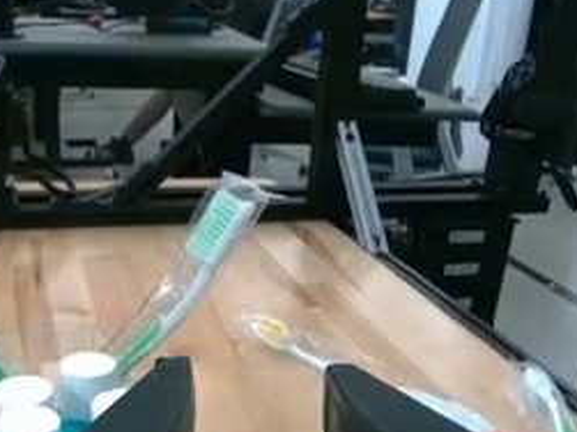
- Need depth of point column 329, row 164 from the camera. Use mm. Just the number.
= 818
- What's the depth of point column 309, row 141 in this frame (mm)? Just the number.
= 896
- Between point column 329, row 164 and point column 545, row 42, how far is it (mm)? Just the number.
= 263
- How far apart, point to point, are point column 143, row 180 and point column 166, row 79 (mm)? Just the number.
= 364
